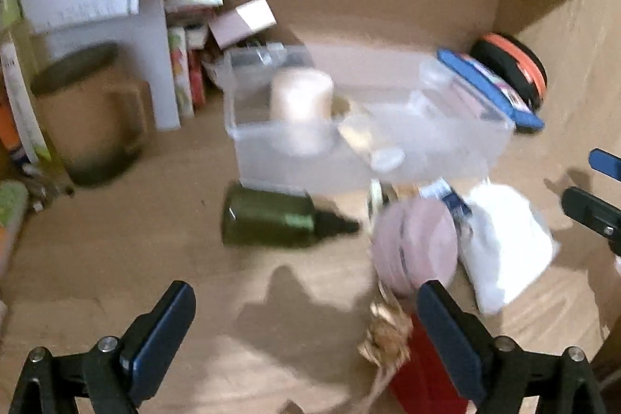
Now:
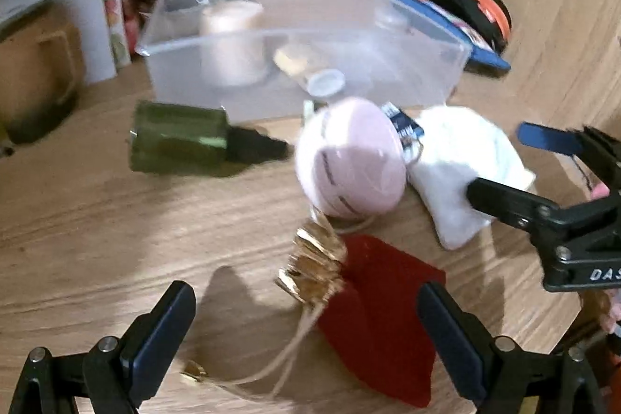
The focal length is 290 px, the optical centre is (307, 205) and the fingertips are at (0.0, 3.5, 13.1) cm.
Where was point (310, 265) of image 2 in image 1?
[387, 339]
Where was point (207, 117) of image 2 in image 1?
[295, 203]
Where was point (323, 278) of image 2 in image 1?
[396, 348]
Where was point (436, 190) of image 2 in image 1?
[479, 268]
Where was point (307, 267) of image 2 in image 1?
[385, 341]
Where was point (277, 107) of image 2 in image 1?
[346, 182]
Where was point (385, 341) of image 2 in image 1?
[435, 393]
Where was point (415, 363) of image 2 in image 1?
[455, 408]
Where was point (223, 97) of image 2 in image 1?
[294, 167]
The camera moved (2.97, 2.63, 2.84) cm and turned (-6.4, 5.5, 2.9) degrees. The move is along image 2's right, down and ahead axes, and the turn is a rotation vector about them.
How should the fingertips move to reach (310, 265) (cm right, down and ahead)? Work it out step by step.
Same point in image 1: (387, 339)
Lens distortion: too large to triangulate
Depth ≈ 11.5 cm
Right of the camera = (x - centre x) × depth / focal length = (310 - 307) × 11.5 / 290 = 0.1 cm
Down from the camera = (y - centre y) × depth / focal length = (265 - 205) × 11.5 / 290 = 2.4 cm
From the fingertips = (right, down, depth) - fingertips = (0.1, 2.4, 11.5) - (0.0, 3.5, 13.1) = (0.1, -1.1, -1.6) cm
Between the fingers? maybe
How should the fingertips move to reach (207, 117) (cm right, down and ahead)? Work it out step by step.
Same point in image 1: (295, 203)
Lens distortion: too large to triangulate
Depth ≈ 14.4 cm
Right of the camera ≈ -5.3 cm
Down from the camera ≈ -4.7 cm
From the fingertips = (right, down, depth) - fingertips = (-5.3, -4.7, 14.4) - (0.0, 3.5, 13.1) = (-5.3, -8.2, 1.3) cm
Between the fingers? no
